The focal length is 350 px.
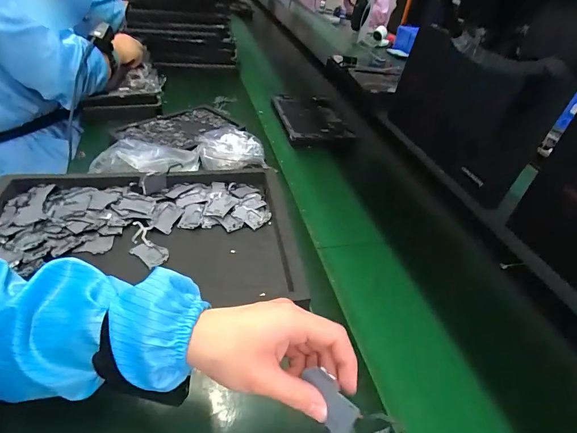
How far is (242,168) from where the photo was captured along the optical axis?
2.074ft

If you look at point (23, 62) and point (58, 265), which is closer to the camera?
point (58, 265)

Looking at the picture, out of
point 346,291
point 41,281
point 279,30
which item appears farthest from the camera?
point 279,30

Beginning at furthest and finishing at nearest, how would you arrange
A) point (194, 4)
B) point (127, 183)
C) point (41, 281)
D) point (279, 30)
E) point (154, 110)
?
point (279, 30) > point (194, 4) > point (154, 110) > point (127, 183) > point (41, 281)

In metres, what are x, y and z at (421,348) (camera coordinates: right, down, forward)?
(0.170, 0.170, 0.453)

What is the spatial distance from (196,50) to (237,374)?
3.228ft

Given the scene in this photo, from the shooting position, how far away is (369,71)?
1306mm

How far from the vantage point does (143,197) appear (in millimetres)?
545

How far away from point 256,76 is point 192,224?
29.78 inches

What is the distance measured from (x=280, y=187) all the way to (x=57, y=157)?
549 millimetres

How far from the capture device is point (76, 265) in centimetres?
29.7

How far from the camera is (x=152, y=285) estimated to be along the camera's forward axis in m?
0.259

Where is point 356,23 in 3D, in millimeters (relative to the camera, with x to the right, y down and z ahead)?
(411, -1163, 2120)

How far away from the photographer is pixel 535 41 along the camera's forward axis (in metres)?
0.576

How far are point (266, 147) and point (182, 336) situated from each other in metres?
0.540

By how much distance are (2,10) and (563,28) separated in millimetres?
934

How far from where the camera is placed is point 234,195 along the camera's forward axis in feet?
1.896

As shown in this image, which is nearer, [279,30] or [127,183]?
[127,183]

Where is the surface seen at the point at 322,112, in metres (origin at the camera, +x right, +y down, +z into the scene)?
(0.092, -0.279, 0.945)

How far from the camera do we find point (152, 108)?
79.5 cm

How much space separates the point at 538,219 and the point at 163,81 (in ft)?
2.901

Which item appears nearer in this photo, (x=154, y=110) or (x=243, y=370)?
(x=243, y=370)

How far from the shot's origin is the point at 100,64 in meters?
0.712
